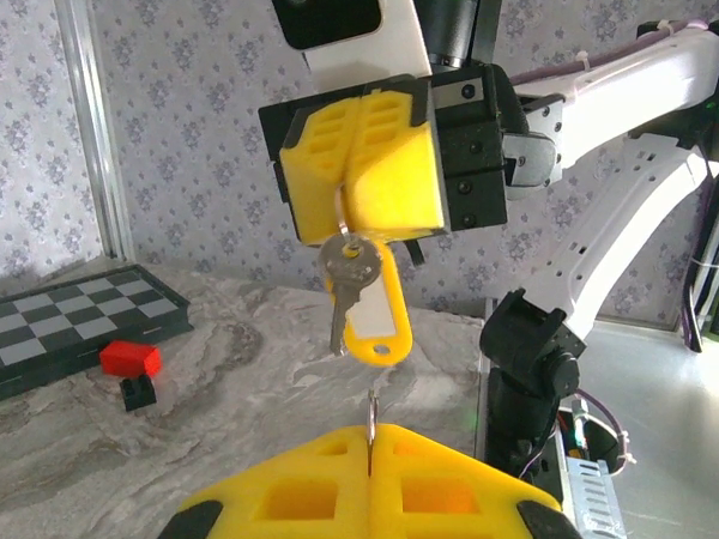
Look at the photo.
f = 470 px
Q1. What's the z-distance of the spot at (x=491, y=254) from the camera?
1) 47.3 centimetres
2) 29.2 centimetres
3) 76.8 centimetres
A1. 3

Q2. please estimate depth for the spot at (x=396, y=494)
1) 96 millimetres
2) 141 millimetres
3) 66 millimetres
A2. 3

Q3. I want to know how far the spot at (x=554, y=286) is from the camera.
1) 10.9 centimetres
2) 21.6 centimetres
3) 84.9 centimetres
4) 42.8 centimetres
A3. 4

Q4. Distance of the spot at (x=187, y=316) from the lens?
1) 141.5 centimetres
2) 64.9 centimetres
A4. 2

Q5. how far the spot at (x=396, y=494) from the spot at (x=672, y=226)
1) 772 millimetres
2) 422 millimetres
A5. 1

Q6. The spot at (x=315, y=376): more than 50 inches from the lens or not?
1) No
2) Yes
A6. 1

